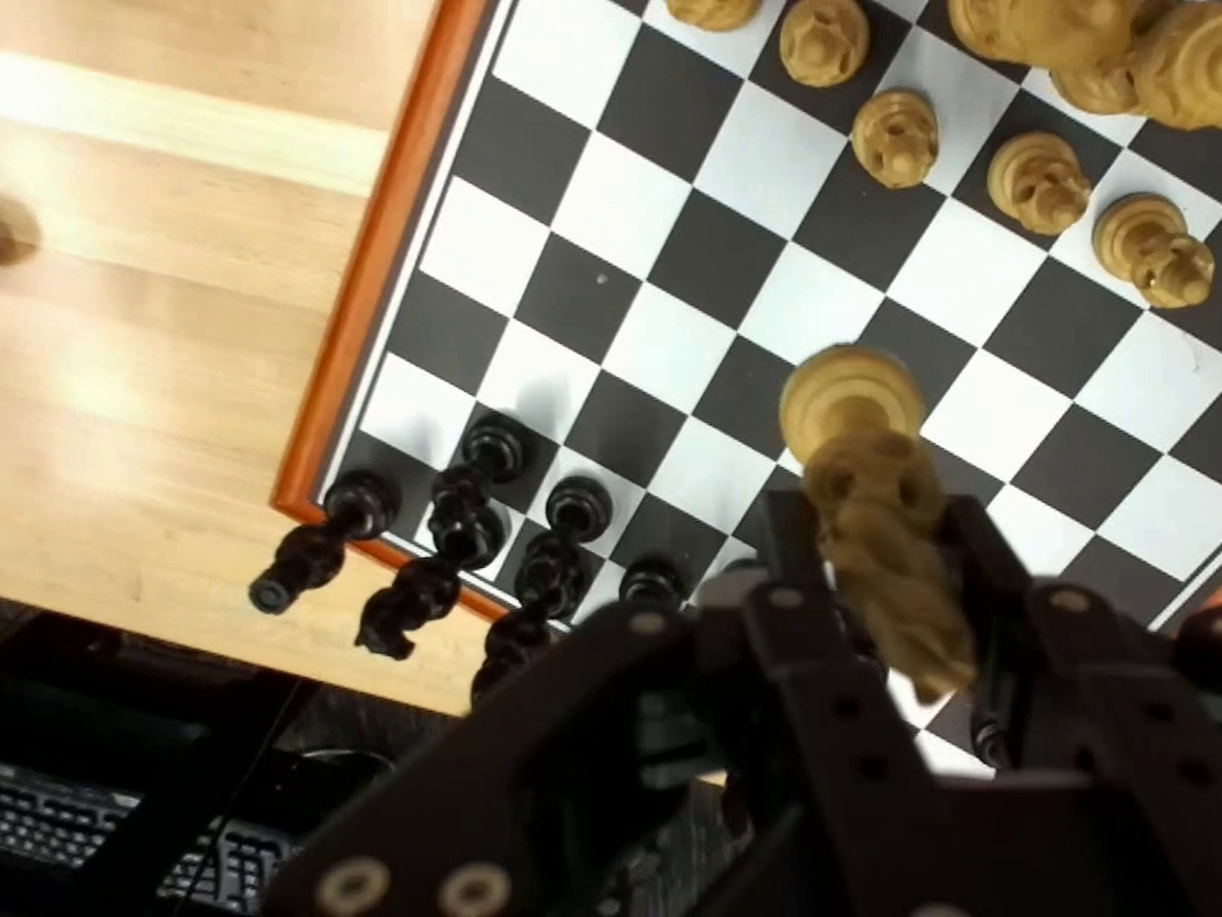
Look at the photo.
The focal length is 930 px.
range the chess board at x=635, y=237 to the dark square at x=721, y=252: 3.2 centimeters.
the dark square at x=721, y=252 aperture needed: 3.8 centimeters.
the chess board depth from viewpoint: 34.0 centimeters.
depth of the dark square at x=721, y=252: 33.6 centimeters.
